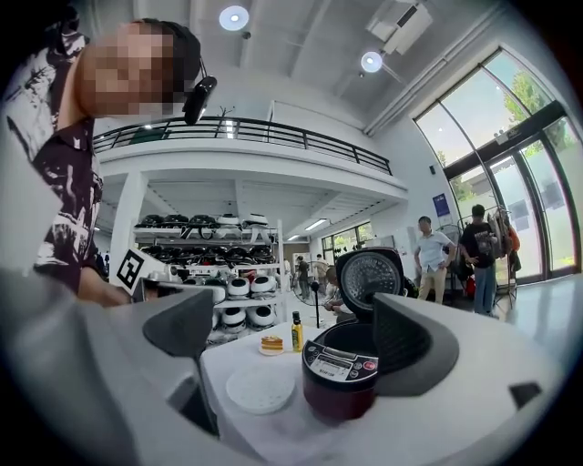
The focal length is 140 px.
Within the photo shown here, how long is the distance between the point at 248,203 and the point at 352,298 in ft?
10.381

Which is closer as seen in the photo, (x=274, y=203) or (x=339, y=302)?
(x=339, y=302)

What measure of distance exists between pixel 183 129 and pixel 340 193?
3.286 meters

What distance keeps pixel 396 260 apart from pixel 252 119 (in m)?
3.003

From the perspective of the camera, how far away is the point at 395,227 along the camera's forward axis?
316.8cm

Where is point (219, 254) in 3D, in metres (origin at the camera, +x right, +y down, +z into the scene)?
(-0.885, 0.318, 1.632)

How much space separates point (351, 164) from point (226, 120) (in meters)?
2.444

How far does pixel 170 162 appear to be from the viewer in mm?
1405

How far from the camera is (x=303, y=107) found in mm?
2958

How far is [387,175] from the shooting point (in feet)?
8.607

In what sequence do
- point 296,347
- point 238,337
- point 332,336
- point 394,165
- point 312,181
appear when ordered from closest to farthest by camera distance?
point 332,336, point 296,347, point 238,337, point 312,181, point 394,165

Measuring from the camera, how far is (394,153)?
3.074m

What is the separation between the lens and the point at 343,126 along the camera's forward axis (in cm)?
331.9

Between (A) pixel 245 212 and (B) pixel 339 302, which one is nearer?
(B) pixel 339 302

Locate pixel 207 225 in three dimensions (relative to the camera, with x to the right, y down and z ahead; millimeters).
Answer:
(-1004, -51, 1536)

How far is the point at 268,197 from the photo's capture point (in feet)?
10.029

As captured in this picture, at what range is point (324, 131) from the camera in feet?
9.745

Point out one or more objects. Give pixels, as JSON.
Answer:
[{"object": "table", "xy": [264, 428]}]
